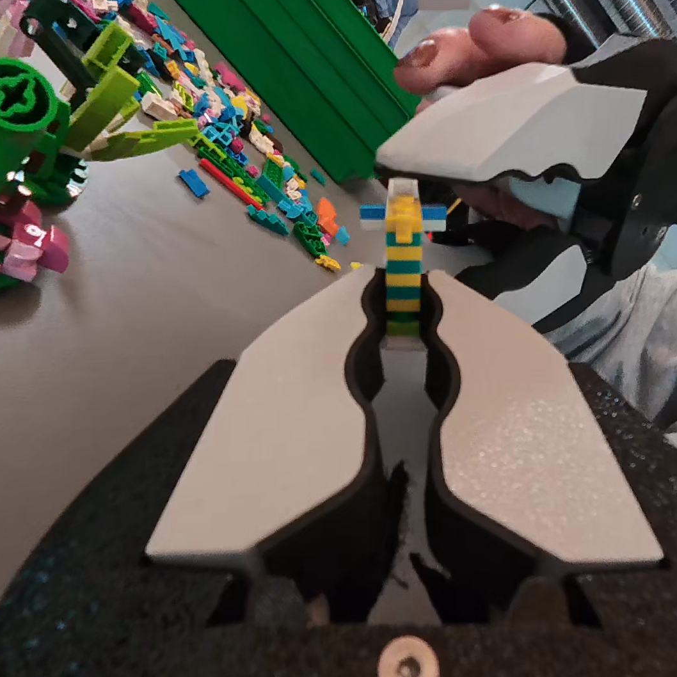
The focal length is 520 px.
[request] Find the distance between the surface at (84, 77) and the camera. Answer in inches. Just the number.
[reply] 7.2
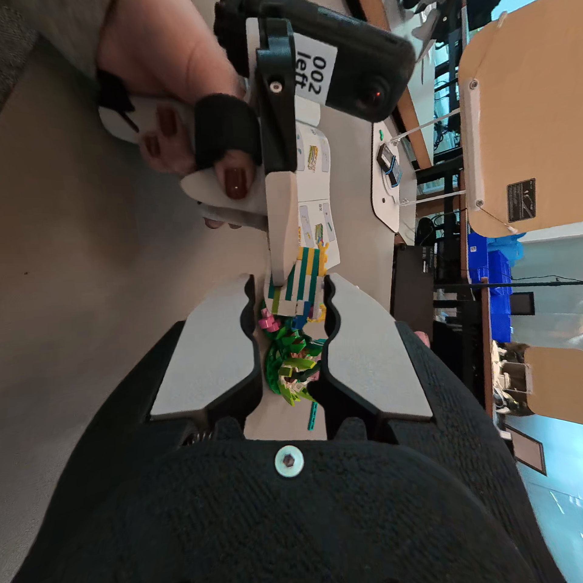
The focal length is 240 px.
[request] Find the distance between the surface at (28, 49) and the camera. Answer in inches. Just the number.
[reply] 5.0
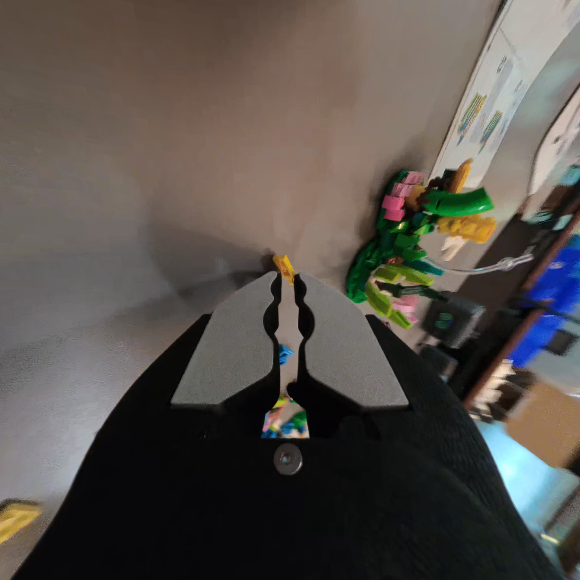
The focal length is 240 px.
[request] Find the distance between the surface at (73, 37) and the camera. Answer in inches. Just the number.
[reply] 2.4
